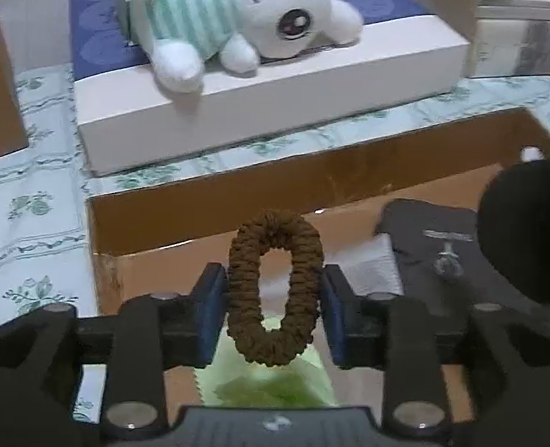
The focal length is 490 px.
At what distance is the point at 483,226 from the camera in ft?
0.711

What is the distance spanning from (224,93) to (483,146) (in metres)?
0.211

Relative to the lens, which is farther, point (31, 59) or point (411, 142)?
point (31, 59)

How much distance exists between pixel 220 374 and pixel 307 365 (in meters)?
0.046

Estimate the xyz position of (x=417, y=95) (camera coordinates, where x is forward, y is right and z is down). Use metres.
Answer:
(0.437, 0.135, -0.118)

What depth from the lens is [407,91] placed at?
42.9 centimetres

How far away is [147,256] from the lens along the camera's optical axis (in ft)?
1.077

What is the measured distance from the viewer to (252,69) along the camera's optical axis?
0.365 meters

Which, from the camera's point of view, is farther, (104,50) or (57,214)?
(104,50)

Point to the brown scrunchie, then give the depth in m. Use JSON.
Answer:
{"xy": [274, 287], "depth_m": 0.299}

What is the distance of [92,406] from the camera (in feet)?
0.839

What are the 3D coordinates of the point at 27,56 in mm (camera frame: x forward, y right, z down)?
(474, -279, -179)

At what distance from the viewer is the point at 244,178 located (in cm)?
30.7

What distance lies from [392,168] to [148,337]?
0.289 m

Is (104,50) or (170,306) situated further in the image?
(104,50)

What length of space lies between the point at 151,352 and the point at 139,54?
0.353m

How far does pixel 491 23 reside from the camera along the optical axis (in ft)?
1.420

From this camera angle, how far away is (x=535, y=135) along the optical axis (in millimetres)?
347
